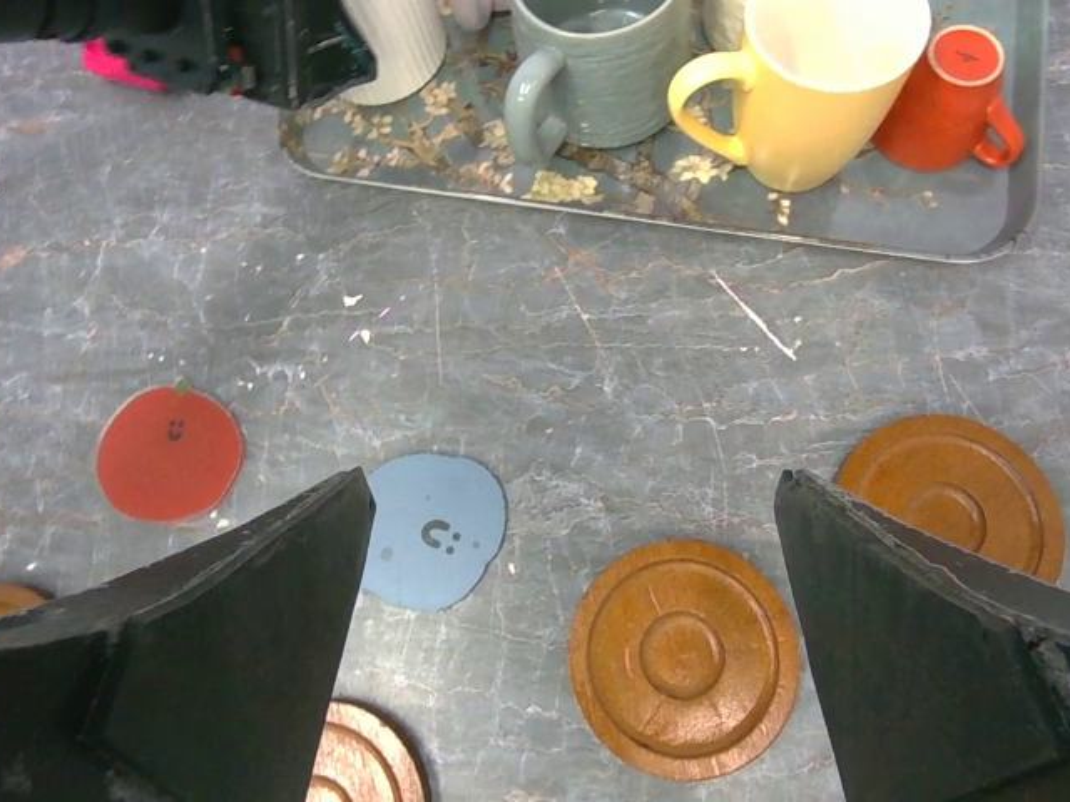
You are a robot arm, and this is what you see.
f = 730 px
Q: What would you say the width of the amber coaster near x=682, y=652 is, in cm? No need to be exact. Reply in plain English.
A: Edge to edge, the amber coaster near x=682, y=652 spans 11 centimetres.
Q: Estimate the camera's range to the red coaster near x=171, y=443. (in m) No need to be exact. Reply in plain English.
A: The camera is separated from the red coaster near x=171, y=443 by 0.41 metres.
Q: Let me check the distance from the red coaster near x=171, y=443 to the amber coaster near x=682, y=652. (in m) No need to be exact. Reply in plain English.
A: Taking depth into account, the red coaster near x=171, y=443 and the amber coaster near x=682, y=652 are 0.30 metres apart.
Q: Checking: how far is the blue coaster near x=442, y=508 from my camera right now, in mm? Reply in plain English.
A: In camera coordinates, the blue coaster near x=442, y=508 has a depth of 381 millimetres.
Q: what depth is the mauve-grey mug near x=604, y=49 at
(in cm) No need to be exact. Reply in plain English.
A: Looking through the camera, the mauve-grey mug near x=604, y=49 is about 36 centimetres away.
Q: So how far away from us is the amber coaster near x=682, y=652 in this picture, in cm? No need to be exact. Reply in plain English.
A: Seen from the camera, the amber coaster near x=682, y=652 lies at a depth of 35 centimetres.
